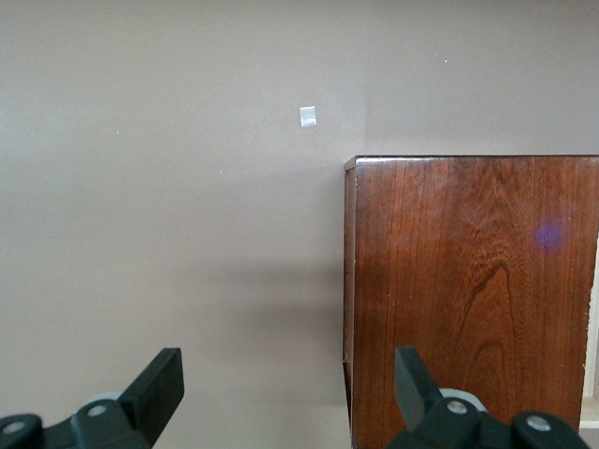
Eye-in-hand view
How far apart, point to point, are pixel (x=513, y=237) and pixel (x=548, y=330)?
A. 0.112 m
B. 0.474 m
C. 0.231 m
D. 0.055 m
A

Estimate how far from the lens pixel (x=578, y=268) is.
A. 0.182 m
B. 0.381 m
B

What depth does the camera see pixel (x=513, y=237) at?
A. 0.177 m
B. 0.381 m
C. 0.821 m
B

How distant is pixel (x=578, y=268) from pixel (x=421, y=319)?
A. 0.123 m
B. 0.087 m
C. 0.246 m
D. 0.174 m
D

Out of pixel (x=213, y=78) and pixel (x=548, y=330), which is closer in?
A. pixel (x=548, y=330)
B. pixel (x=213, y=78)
A

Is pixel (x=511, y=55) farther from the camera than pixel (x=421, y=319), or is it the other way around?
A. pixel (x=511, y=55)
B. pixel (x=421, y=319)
A

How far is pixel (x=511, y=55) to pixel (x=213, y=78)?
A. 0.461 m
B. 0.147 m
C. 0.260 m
A

